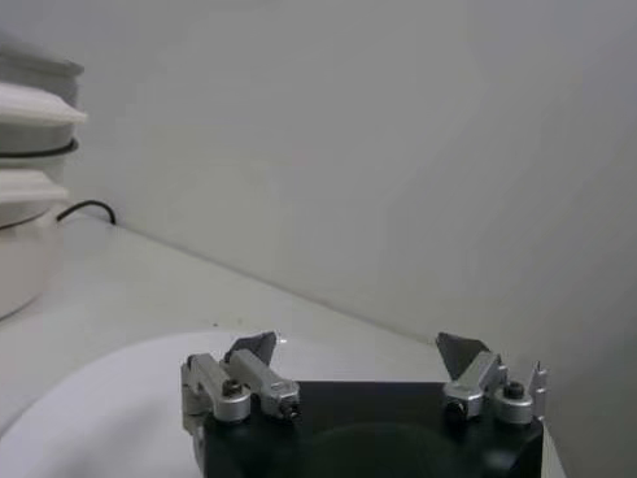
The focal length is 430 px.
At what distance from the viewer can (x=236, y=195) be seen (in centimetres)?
59.9

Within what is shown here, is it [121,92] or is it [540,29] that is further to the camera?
[121,92]

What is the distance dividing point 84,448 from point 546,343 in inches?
19.51

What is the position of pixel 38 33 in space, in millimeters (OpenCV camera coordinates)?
(-413, -303, 654)

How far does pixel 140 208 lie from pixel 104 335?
0.980 feet

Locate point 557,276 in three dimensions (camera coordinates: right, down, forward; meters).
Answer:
(0.285, 0.044, 0.498)

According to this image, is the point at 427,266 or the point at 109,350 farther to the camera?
the point at 427,266

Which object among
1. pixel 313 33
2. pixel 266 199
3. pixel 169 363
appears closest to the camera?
pixel 169 363

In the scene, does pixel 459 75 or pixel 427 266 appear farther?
pixel 427 266

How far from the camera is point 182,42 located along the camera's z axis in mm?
591

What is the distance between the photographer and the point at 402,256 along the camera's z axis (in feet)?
1.795

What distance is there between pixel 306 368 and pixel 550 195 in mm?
336

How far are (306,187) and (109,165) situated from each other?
0.309m

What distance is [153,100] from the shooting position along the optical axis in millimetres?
614

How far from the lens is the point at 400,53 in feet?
1.643

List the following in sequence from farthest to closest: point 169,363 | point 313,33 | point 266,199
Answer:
1. point 266,199
2. point 313,33
3. point 169,363

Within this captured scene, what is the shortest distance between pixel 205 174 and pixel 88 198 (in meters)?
0.206

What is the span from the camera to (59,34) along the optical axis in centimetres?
64.4

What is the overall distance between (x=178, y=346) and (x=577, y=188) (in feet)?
1.476

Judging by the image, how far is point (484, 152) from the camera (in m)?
0.494

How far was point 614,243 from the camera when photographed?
1.553ft

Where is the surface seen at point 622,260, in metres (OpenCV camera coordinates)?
(0.349, 0.025, 0.475)

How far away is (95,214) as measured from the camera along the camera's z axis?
670 mm
